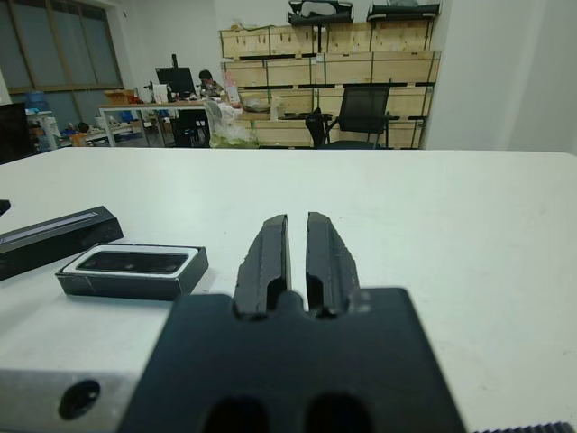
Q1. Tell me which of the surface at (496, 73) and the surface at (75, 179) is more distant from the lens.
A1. The surface at (496, 73)

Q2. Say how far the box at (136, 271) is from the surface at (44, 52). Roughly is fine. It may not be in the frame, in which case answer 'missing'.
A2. Around 5.0 m

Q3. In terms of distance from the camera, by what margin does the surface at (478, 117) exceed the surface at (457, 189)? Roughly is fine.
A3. Around 1.6 m

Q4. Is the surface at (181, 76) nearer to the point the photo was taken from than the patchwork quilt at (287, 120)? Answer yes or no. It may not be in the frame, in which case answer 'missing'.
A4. missing

